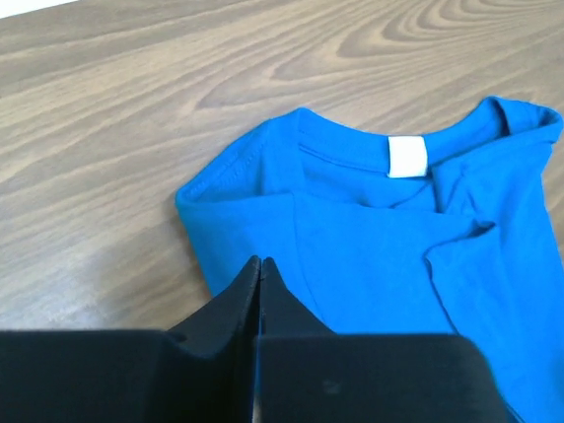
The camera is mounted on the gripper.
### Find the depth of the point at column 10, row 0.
16.9 centimetres

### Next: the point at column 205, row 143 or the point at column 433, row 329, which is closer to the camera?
the point at column 205, row 143

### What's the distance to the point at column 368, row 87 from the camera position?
23.0 centimetres

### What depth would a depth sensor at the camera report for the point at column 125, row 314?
17.3 centimetres

